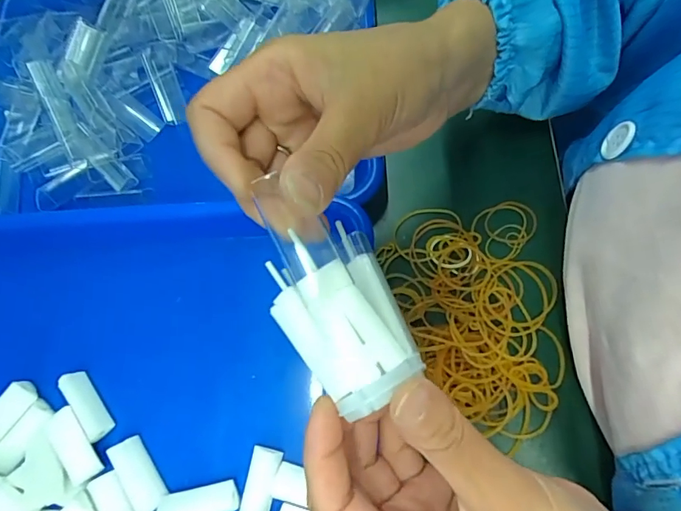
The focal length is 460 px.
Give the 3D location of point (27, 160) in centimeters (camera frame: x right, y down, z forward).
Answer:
(-24.5, -7.4, 35.6)

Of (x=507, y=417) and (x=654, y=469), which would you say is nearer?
(x=654, y=469)

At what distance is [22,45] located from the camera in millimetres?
391

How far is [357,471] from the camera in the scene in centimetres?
20.0

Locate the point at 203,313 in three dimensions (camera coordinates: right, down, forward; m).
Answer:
(-0.096, 0.041, 0.319)

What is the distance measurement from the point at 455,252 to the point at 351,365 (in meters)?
0.169

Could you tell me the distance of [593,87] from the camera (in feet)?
0.941

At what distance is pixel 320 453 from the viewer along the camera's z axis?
16.7 centimetres

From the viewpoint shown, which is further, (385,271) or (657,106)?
(385,271)

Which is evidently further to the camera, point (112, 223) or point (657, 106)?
point (112, 223)

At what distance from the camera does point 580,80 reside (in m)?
0.276

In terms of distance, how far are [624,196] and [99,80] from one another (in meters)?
0.373

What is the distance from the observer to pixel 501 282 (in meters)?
0.305

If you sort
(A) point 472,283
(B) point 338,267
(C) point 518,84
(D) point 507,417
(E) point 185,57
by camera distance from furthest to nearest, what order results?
(E) point 185,57
(A) point 472,283
(D) point 507,417
(C) point 518,84
(B) point 338,267

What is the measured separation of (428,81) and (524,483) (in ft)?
0.510

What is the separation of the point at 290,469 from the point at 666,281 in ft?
0.735

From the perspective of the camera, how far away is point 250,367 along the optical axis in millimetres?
307

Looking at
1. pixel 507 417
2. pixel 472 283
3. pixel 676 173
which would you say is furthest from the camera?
pixel 472 283

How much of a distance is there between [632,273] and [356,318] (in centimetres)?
14.1

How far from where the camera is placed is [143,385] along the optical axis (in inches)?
12.19

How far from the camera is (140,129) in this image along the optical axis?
0.365 meters

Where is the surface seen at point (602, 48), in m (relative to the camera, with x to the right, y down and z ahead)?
(0.159, -0.125, 0.277)

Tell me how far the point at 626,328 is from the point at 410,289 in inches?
5.16
